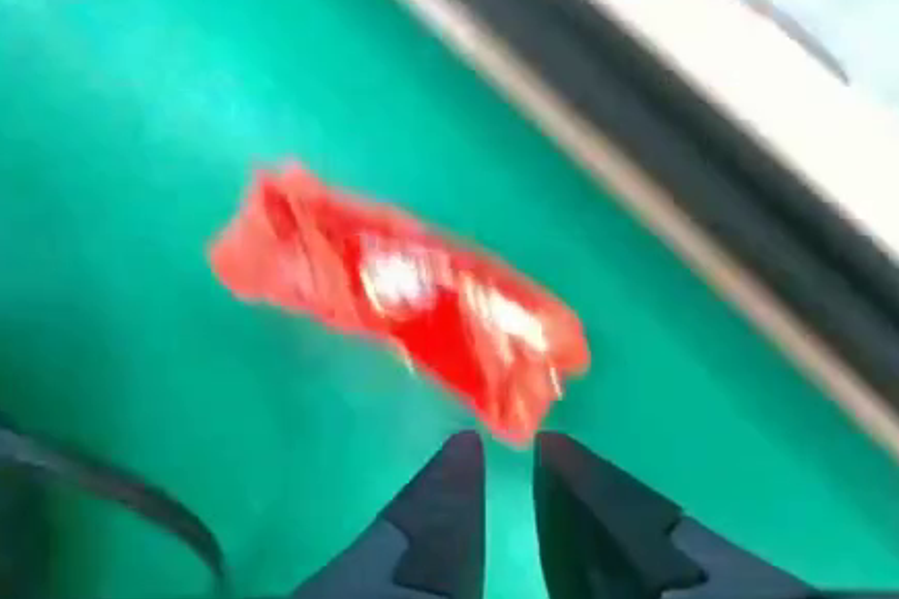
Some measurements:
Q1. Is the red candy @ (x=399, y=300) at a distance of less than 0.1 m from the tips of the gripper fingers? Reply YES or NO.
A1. YES.

